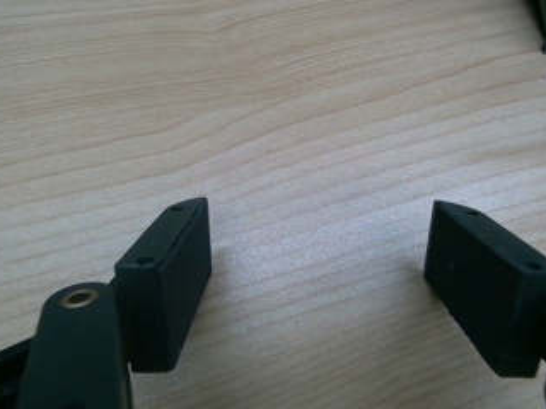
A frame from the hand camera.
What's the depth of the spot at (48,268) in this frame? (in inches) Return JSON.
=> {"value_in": 4.4}
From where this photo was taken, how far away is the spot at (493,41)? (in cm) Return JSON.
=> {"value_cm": 15.7}
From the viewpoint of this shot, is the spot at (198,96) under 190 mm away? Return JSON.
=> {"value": true}
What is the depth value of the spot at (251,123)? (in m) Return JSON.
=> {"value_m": 0.138}
